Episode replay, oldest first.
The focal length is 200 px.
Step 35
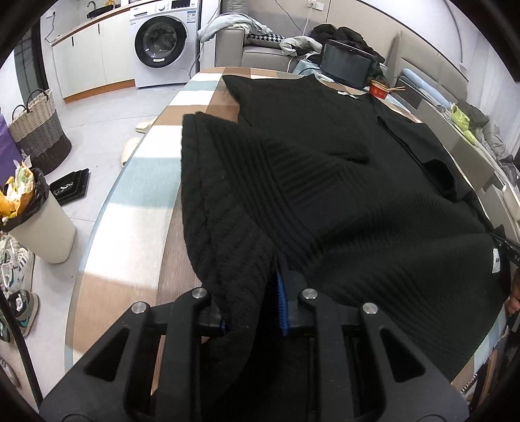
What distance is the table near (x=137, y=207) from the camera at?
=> Approximately 159 mm
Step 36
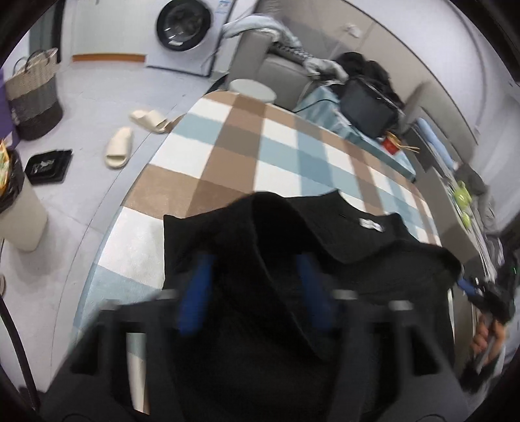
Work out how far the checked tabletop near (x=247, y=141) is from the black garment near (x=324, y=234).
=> Approximately 201 mm
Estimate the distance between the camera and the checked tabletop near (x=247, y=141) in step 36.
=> Approximately 340 mm
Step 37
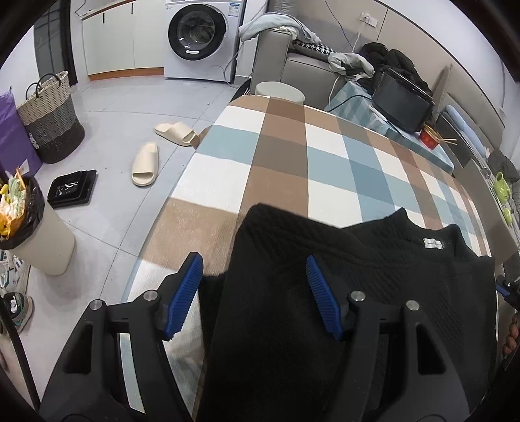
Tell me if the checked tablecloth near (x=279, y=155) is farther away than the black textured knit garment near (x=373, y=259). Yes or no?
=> Yes
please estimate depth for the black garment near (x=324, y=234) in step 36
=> Approximately 266 mm
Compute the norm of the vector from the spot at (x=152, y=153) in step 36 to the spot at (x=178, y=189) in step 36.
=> Approximately 831 mm
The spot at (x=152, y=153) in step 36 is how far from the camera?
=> Approximately 911 mm
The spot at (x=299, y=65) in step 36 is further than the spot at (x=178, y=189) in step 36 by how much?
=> Approximately 1073 mm
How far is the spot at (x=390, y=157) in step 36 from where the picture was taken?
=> Approximately 908 mm
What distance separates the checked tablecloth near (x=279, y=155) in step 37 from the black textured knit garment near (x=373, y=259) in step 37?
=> Approximately 180 mm
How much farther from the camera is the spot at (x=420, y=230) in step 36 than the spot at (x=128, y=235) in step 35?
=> 278 mm
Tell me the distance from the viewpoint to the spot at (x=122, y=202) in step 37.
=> Approximately 759 mm
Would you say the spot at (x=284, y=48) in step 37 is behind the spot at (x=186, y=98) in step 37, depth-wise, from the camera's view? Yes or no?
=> No
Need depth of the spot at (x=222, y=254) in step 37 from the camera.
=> Approximately 178 mm
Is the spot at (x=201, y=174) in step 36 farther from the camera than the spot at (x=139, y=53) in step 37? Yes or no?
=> No
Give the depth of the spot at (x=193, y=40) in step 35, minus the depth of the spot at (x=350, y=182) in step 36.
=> 891 mm
